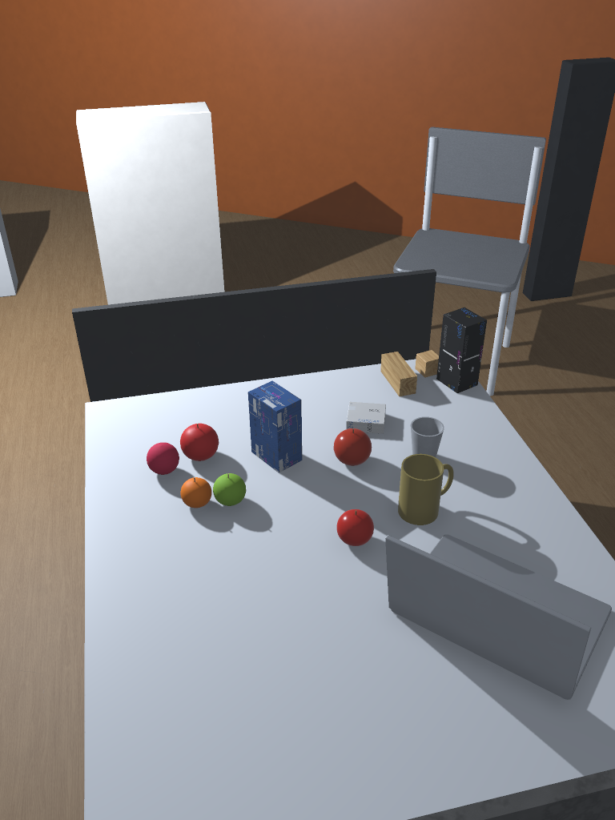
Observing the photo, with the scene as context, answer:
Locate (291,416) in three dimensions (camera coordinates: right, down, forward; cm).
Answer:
(-3.3, 1.2, 154.5)

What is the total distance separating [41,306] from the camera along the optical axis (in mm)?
3539

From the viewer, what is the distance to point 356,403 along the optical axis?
175.8cm

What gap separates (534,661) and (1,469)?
1988 mm

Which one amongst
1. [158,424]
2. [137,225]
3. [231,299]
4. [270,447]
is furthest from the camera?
[137,225]

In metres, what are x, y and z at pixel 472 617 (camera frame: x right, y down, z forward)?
(0.249, 0.315, 1.169)

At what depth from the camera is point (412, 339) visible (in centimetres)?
218.8

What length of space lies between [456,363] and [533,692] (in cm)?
82.8

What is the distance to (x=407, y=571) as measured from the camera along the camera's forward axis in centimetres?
119.1

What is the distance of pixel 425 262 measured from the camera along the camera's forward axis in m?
2.81

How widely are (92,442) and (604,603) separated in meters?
1.08

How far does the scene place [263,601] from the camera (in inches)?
52.07

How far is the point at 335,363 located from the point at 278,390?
628mm

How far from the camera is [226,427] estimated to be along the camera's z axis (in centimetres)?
173.4

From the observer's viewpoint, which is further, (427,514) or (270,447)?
(270,447)

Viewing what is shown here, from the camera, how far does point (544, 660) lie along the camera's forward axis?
1129mm

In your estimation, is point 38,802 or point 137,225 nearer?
point 38,802
